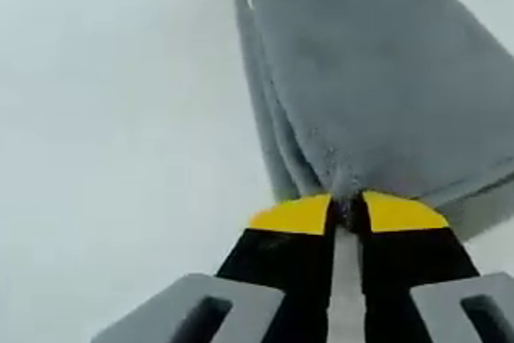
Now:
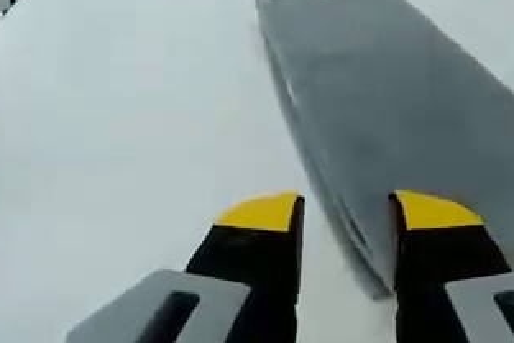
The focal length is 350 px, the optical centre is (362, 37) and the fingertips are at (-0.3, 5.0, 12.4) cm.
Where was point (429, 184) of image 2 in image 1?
[391, 132]
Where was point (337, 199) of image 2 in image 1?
[277, 116]
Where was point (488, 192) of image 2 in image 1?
[456, 145]
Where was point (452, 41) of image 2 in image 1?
out of view
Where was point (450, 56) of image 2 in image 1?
out of view
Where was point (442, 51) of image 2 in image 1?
out of view
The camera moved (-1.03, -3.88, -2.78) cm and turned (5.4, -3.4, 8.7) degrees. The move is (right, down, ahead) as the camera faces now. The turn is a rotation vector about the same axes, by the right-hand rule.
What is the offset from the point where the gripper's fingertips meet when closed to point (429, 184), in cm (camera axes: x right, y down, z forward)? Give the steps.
Match in image 1: (391, 132)
Lens distortion: too large to triangulate
Estimated depth ≈ 20.6 cm
Right of the camera ≈ 4.3 cm
Down from the camera ≈ 9.4 cm
From the fingertips = (right, down, depth) - fingertips = (4.3, 9.4, 20.6) - (-0.3, 5.0, 12.4) = (4.6, 4.4, 8.2) cm
Would the fingertips close on that exact spot? no
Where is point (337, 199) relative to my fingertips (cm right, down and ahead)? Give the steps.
Match in image 1: (277, 116)
Lens distortion: too large to triangulate
Estimated depth ≈ 19.8 cm
Right of the camera ≈ -1.5 cm
Down from the camera ≈ 10.0 cm
From the fingertips = (right, down, depth) - fingertips = (-1.5, 10.0, 19.8) - (-0.3, 5.0, 12.4) = (-1.2, 5.0, 7.4) cm
Would the fingertips close on that exact spot? no
